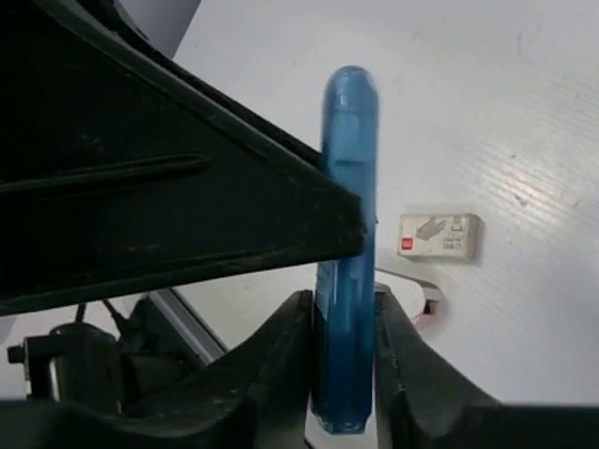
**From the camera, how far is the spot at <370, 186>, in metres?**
0.128 m

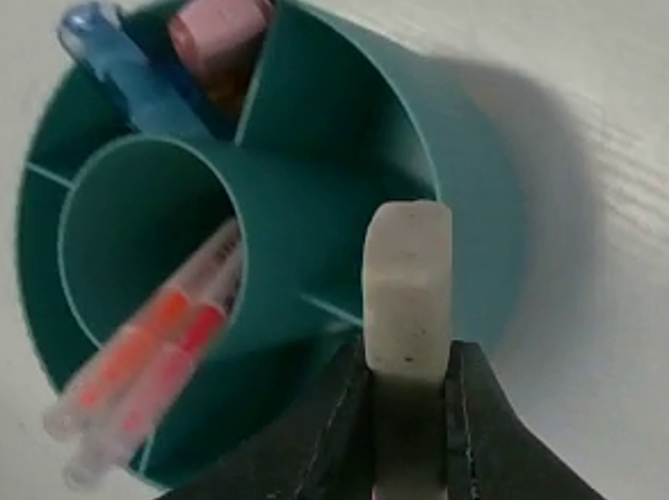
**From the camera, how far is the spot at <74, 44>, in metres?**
0.263 m

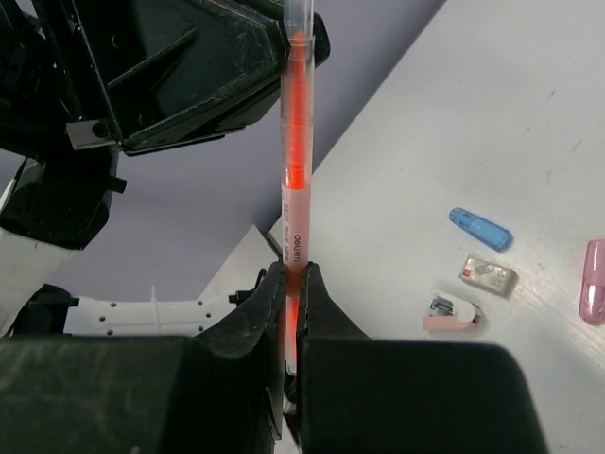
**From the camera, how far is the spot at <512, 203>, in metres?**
0.459 m

